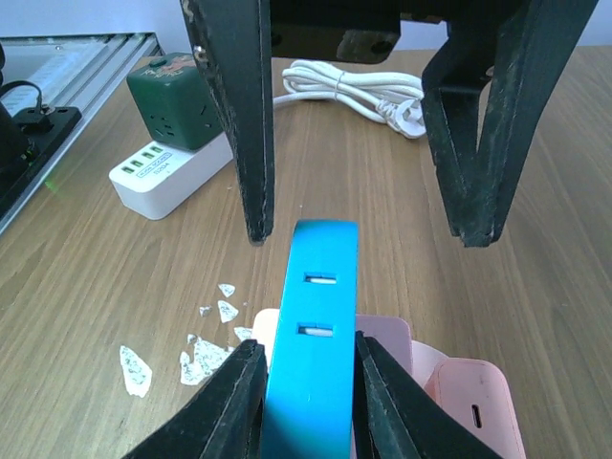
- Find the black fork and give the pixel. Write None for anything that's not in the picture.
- None
